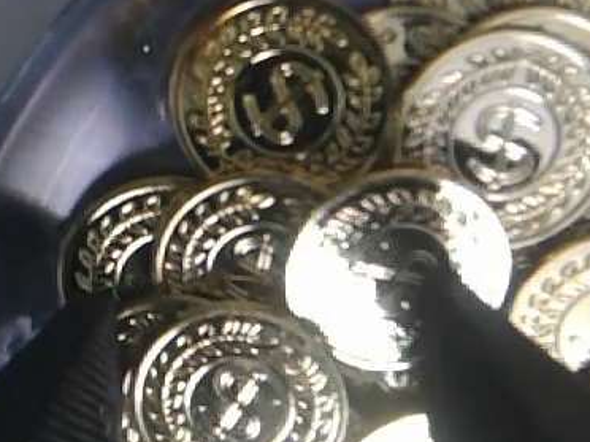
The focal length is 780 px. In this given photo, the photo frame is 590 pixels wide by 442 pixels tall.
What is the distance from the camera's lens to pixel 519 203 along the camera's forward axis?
0.403 feet

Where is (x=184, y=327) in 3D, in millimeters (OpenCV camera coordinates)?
(-17, 17, 125)

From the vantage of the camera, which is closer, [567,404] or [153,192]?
[567,404]

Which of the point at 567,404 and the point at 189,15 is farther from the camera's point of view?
the point at 189,15

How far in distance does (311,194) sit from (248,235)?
0.012m

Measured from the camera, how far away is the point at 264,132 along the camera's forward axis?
118 mm

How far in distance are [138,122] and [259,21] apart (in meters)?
0.025

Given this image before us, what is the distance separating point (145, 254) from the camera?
0.405ft

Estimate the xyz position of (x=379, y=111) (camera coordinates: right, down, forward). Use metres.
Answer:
(0.013, -0.017, 0.118)

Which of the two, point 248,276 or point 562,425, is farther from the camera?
point 248,276

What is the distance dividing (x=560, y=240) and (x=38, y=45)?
0.085m

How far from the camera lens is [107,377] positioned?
0.364ft

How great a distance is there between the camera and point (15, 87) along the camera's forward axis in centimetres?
11.1

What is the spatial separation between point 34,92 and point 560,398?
79 millimetres

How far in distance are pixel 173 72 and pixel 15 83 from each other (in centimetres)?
2.3

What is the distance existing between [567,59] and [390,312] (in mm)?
46

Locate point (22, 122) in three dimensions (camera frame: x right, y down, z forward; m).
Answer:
(-0.040, -0.014, 0.112)

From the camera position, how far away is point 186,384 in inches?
5.02

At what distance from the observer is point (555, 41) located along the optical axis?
0.116m

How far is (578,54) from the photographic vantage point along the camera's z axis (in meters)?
0.117

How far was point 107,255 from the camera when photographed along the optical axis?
12.4cm
